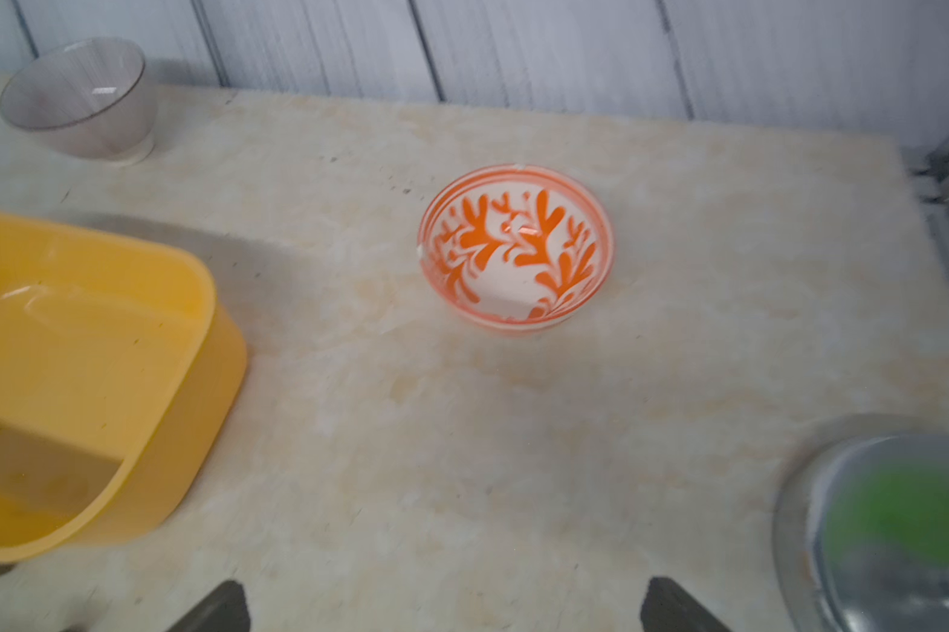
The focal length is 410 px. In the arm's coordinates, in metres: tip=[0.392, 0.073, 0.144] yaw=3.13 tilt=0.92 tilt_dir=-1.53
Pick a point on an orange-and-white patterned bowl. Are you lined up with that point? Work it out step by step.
Orange-and-white patterned bowl: at (517, 246)
Spot straight below the gripper: (466, 573)
Gap right in the image ≈ 0.038 m
Gap up in the image ≈ 0.190 m
Image right, in the arm's axes = (cos(yaw), sin(yaw)) = (cos(3.13), sin(3.13)) = (-1.000, 0.012)
Image up, in the arm's axes = (-sin(yaw), cos(yaw)) = (-0.012, -1.000)
Move = gap right · image right + gap up · image up = 0.038 · (-1.000, 0.012) + 0.190 · (-0.012, -1.000) = (-0.040, -0.190) m
Goal = tip + move = (0.392, 0.073) + (-0.040, -0.190) = (0.352, -0.117) m
Distance to move = √((-0.040)² + (-0.190)²) = 0.194 m
Lined up (within 0.02 m)? 0.194 ≥ 0.02, so no
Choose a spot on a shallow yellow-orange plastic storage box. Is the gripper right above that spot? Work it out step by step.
Shallow yellow-orange plastic storage box: at (61, 347)
Spot straight below the gripper: (466, 573)
Gap right in the image ≈ -0.284 m
Gap up in the image ≈ 0.129 m
Image right, in the arm's axes = (cos(yaw), sin(yaw)) = (cos(3.13), sin(3.13)) = (-1.000, 0.012)
Image up, in the arm's axes = (-sin(yaw), cos(yaw)) = (-0.012, -1.000)
Move = gap right · image right + gap up · image up = -0.284 · (-1.000, 0.012) + 0.129 · (-0.012, -1.000) = (0.282, -0.132) m
Goal = tip + move = (0.392, 0.073) + (0.282, -0.132) = (0.674, -0.059) m
Distance to move = √(0.282² + (-0.132)²) = 0.311 m
Lined up (within 0.02 m)? 0.311 ≥ 0.02, so no
